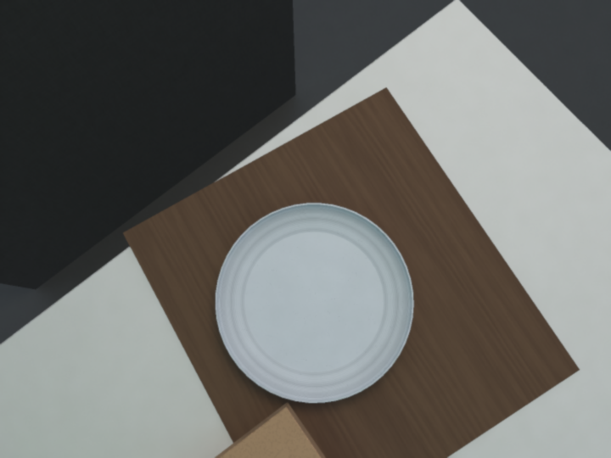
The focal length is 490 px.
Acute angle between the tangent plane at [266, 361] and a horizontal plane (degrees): 16
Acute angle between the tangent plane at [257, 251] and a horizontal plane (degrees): 16
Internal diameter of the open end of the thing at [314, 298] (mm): 196
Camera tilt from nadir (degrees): 12
